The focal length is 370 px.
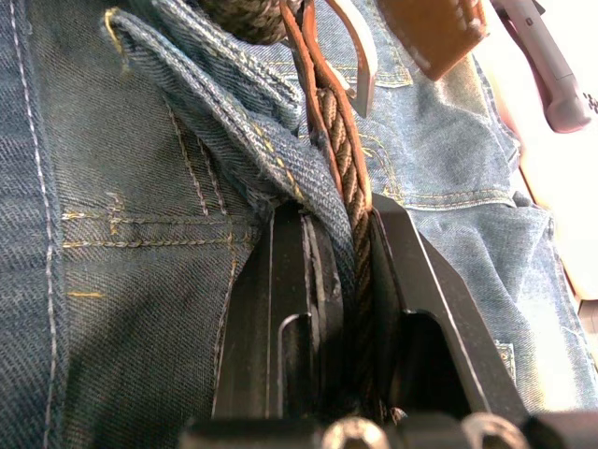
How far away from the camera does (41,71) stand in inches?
3.72

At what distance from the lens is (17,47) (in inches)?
3.60

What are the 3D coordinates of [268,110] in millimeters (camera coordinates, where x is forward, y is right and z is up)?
(84, -7, 25)

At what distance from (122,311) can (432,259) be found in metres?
0.065

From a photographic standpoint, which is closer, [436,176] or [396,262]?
[396,262]

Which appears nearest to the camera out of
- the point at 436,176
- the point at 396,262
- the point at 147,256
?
the point at 396,262

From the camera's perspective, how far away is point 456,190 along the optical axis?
0.226 m

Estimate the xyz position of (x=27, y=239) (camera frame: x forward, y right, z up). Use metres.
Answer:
(0.075, -0.056, -0.004)

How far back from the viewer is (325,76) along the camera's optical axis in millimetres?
81

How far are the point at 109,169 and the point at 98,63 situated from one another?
0.036m

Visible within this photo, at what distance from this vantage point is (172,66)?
0.077m

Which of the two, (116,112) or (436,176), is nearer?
(116,112)

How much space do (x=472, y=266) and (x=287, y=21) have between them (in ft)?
0.583

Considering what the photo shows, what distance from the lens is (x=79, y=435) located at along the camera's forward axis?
2.70 inches

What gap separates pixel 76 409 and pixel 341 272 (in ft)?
0.187

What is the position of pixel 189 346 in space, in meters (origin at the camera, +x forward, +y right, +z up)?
(0.085, -0.026, -0.029)

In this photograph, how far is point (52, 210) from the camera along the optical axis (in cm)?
8.1

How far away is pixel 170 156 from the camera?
102 mm

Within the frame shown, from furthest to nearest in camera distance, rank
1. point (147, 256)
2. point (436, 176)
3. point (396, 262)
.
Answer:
point (436, 176) > point (147, 256) > point (396, 262)

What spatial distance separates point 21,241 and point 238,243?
4.9 centimetres

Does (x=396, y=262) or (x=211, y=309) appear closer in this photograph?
(x=396, y=262)

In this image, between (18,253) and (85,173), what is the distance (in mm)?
25

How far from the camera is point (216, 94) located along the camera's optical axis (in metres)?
0.075
